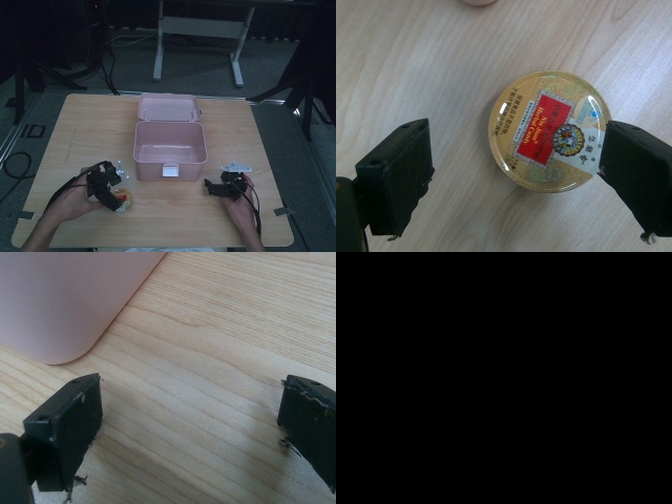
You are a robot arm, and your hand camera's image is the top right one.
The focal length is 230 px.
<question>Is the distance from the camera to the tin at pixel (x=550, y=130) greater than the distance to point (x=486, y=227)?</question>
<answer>No.</answer>
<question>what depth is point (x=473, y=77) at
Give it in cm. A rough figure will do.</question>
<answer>16</answer>
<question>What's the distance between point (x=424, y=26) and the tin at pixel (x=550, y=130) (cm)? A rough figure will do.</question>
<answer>11</answer>
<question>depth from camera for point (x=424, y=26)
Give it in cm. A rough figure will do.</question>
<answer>16</answer>
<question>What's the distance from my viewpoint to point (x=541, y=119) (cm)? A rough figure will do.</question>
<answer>13</answer>
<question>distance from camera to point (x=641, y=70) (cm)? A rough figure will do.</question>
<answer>15</answer>
